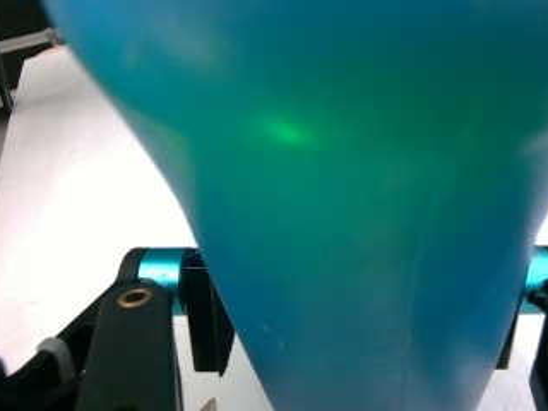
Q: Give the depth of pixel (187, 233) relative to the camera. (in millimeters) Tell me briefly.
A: It's 231 millimeters away.
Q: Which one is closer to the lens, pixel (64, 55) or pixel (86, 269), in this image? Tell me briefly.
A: Going with pixel (86, 269).
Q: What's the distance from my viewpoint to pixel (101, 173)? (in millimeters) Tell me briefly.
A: Pixel (101, 173) sits about 291 millimeters away.
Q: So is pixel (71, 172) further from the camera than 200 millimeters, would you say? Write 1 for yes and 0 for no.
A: 1
